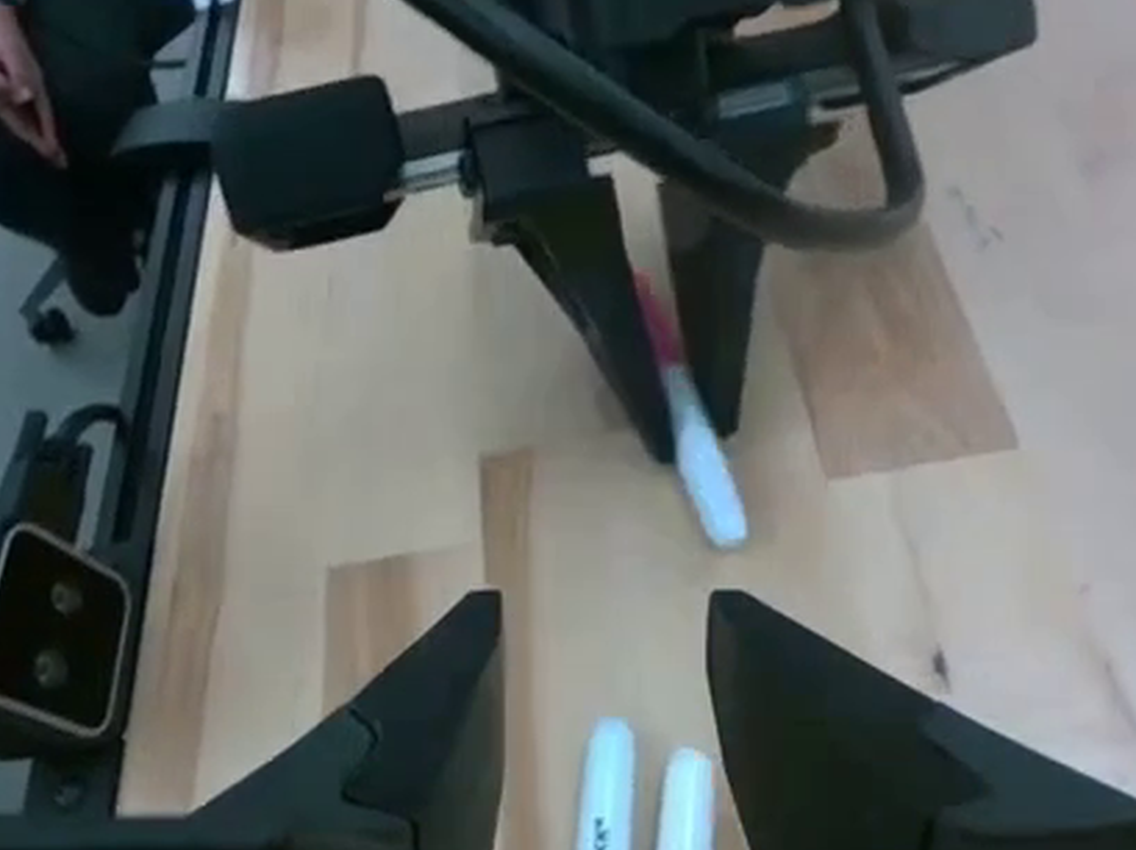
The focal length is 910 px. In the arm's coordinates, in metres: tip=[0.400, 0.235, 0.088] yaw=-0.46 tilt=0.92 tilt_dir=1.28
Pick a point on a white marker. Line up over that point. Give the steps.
White marker: at (606, 790)
Spot straight below the gripper: (674, 789)
Offset right in the image: about -0.013 m
Offset up in the image: about 0.000 m
Image right, in the arm's axes = (cos(yaw), sin(yaw)) = (cos(-0.46), sin(-0.46)) = (0.896, -0.444)
Image up, in the arm's axes = (-sin(yaw), cos(yaw)) = (0.444, 0.896)
Move = offset right * image right + offset up * image up = -0.013 * (0.896, -0.444) + 0.000 * (0.444, 0.896) = (-0.012, 0.006) m
New position = tip + move = (0.400, 0.235) + (-0.012, 0.006) = (0.388, 0.241) m
Length of the move = sqrt((-0.012)^2 + 0.006^2) = 0.013 m
Lined up already (within 0.02 m)? 0.013 < 0.02, so yes
